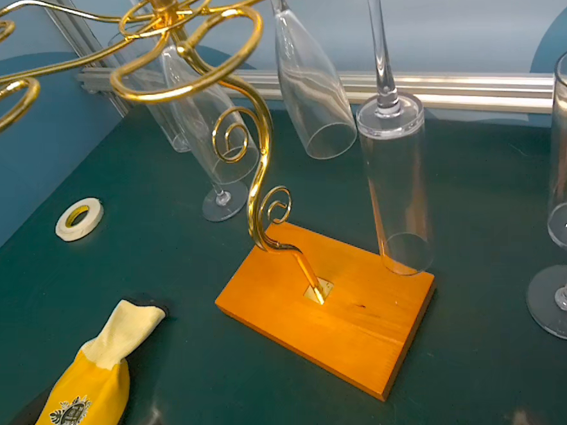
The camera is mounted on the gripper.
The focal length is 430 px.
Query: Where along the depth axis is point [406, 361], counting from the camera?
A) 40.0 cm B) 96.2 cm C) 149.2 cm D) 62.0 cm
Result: A) 40.0 cm
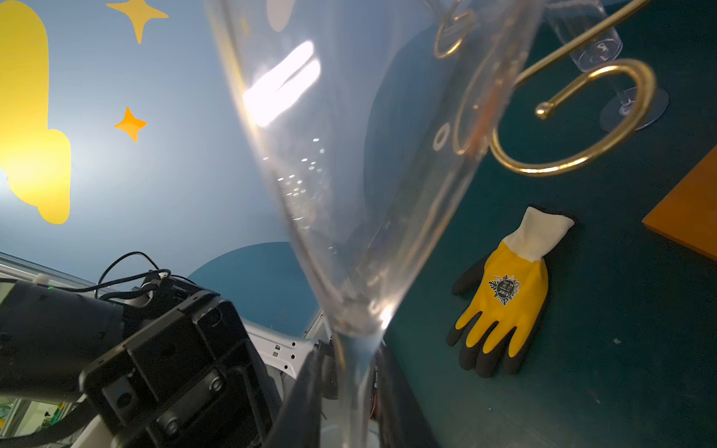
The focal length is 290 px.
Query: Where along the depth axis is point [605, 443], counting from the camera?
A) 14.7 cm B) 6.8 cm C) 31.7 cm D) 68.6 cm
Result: C) 31.7 cm
